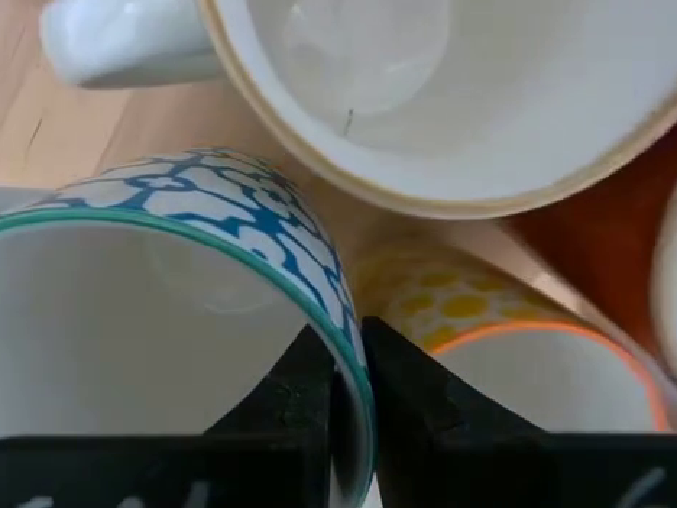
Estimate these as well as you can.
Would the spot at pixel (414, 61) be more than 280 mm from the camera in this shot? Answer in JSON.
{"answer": false}
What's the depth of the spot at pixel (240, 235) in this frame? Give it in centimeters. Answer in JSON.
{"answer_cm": 8}
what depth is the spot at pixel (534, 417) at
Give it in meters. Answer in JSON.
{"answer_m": 0.14}
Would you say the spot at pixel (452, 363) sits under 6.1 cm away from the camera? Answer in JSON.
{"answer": false}
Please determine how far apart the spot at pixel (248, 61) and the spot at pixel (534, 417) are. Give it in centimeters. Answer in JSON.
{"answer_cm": 12}
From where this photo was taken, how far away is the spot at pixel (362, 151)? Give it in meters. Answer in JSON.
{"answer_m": 0.10}
